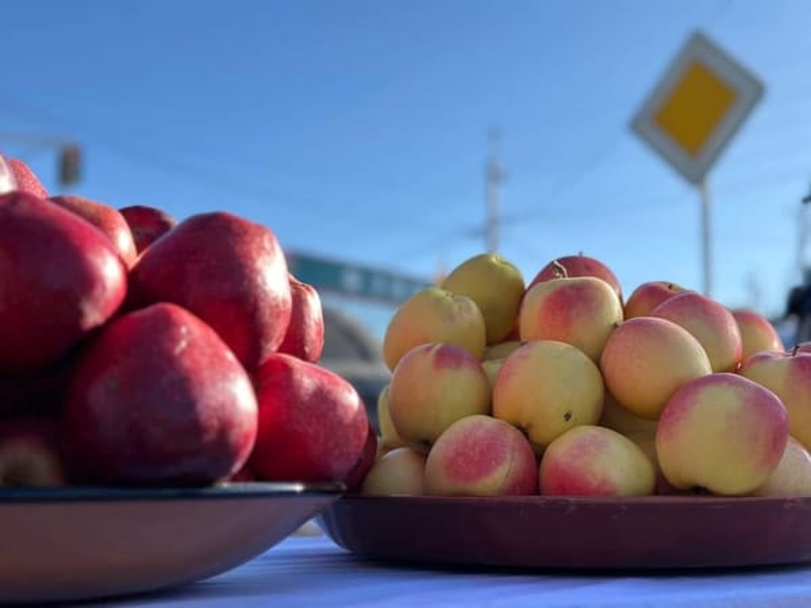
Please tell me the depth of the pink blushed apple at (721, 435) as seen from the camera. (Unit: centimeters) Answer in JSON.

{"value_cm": 72.5}

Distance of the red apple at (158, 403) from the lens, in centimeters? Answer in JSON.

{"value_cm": 63.0}

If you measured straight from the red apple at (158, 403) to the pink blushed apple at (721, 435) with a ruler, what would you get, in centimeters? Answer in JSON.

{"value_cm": 27.7}

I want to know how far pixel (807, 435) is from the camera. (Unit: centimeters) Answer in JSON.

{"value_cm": 77.4}

